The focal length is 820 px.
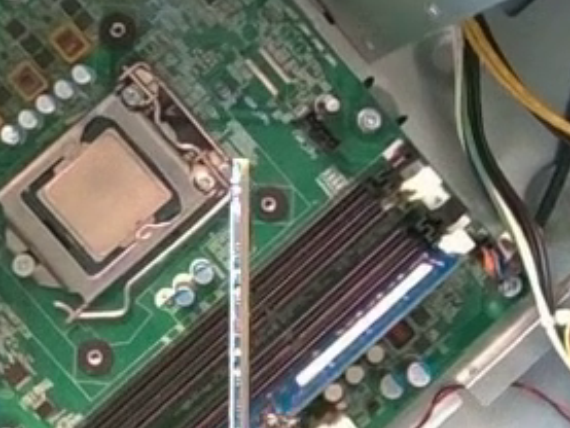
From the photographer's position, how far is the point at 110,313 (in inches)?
10.24

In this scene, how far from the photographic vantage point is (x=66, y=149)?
0.834ft

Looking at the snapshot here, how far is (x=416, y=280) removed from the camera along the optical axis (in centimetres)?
25.5

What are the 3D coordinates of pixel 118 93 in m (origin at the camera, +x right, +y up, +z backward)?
(-0.054, 0.039, -0.257)

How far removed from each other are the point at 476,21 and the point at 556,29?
0.049 metres

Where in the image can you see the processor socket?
[103,202]

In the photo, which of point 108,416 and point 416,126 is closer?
point 108,416

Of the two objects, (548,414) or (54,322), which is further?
(548,414)

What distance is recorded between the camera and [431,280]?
24.7 cm

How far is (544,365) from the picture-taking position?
0.988 ft

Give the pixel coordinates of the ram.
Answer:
(239,284)

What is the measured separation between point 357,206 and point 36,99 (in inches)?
4.29

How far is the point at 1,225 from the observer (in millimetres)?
256

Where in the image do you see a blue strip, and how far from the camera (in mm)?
(373, 322), 251 mm

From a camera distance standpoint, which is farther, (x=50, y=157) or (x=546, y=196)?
(x=546, y=196)

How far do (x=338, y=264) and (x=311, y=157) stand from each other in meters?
0.036

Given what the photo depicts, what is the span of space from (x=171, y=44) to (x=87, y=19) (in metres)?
0.029

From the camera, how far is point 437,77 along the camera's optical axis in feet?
0.945

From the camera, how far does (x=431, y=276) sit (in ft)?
0.818

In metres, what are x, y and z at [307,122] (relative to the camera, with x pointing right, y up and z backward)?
(0.007, 0.030, -0.266)
